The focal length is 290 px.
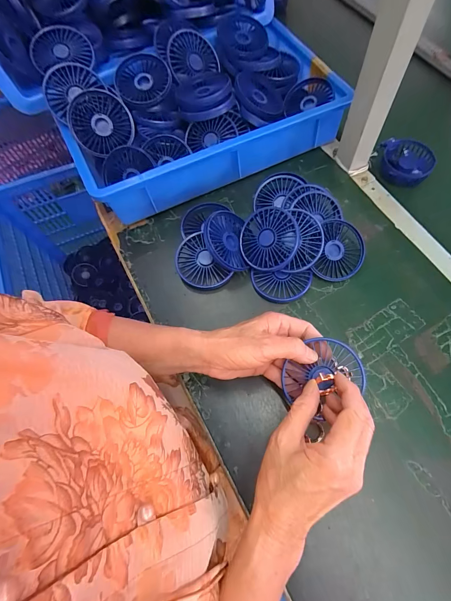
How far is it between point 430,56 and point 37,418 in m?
0.95

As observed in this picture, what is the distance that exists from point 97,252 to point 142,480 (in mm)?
1140

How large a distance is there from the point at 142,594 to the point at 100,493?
0.06 m

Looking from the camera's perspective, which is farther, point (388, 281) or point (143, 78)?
point (143, 78)

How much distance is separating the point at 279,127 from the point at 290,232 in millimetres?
177

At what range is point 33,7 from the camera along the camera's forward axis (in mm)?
515

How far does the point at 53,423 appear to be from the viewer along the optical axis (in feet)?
0.62

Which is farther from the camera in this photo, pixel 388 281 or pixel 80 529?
pixel 388 281

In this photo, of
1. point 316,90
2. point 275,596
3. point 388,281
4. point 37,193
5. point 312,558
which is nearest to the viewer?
point 275,596

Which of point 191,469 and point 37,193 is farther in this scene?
point 37,193

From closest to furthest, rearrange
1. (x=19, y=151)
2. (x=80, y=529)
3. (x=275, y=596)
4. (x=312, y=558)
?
1. (x=80, y=529)
2. (x=275, y=596)
3. (x=312, y=558)
4. (x=19, y=151)

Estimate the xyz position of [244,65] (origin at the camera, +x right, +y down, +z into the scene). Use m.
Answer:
(0.042, -0.391, 0.510)

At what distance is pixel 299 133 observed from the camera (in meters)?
0.47

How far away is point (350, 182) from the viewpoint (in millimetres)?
469

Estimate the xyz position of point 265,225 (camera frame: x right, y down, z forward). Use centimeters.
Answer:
(6.2, -10.3, 40.7)

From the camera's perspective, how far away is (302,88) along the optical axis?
1.672 ft

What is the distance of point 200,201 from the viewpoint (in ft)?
1.63

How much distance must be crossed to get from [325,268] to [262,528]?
1.053 feet

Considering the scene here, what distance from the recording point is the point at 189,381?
1.246ft

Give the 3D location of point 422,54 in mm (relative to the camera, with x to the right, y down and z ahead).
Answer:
(449, -548, 621)

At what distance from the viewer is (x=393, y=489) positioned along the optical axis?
0.29 m

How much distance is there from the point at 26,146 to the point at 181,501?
158.7 cm

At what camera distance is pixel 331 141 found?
52.1cm
